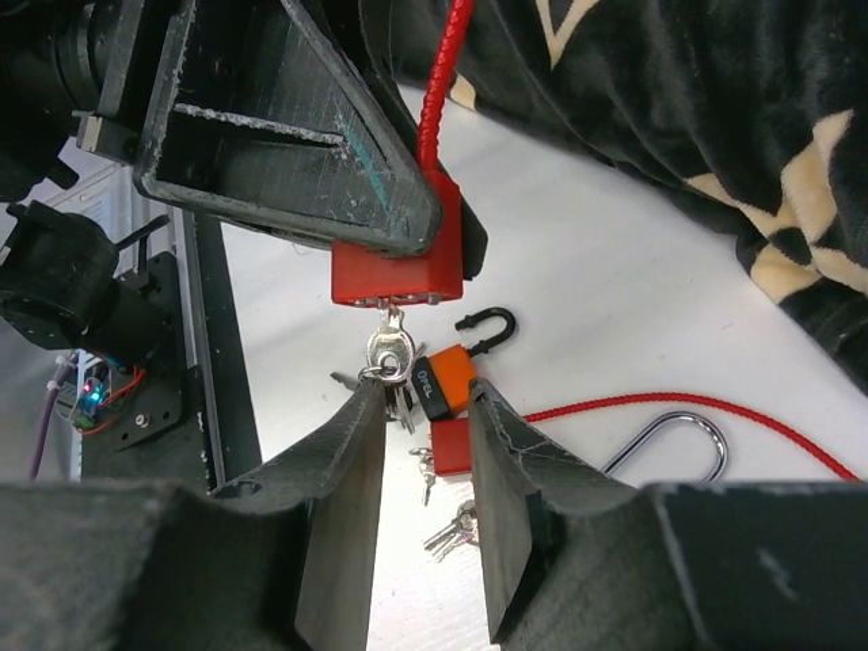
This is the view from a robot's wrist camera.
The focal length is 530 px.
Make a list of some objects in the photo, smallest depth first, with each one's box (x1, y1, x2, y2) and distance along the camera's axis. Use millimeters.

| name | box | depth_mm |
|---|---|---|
| silver key | [362, 302, 416, 387] | 139 |
| black patterned blanket | [391, 0, 868, 392] | 272 |
| silver key | [410, 448, 437, 506] | 347 |
| orange padlock | [411, 308, 517, 422] | 348 |

